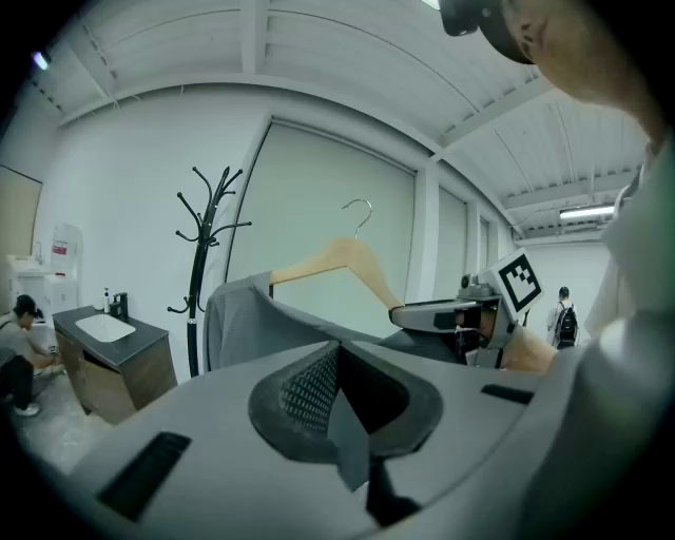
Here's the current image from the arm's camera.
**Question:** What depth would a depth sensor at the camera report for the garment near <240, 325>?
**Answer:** Approximately 19.0 cm.

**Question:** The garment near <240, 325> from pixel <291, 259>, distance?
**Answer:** Straight line: 101.6 cm.

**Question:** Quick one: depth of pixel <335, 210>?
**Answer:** It's about 126.9 cm away.

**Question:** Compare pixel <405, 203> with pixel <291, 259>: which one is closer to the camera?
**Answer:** Pixel <291, 259> is closer to the camera.

